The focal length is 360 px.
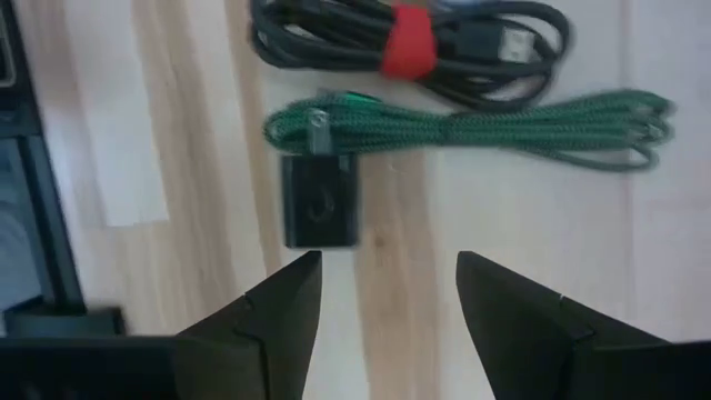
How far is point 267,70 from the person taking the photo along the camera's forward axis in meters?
0.166

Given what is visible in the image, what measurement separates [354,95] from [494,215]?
0.283 feet

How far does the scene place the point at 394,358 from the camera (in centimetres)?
18.3

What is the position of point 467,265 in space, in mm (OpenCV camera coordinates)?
(30, 17, 98)

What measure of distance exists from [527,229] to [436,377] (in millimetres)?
88

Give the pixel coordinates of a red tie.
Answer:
(406, 46)

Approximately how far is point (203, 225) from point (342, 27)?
0.112m

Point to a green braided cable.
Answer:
(478, 128)

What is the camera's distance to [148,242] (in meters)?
0.179

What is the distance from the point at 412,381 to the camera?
18.5 cm

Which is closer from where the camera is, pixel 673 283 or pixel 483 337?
pixel 483 337

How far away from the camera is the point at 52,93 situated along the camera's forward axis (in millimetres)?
171

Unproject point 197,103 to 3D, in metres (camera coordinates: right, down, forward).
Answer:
(-0.075, -0.047, 0.169)

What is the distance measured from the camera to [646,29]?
0.522ft

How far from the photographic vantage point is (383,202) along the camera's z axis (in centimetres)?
17.3

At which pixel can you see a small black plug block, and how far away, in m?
(320,200), 0.142 m

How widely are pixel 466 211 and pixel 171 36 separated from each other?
0.160 metres

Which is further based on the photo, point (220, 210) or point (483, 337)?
point (220, 210)

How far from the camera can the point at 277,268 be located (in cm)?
17.9
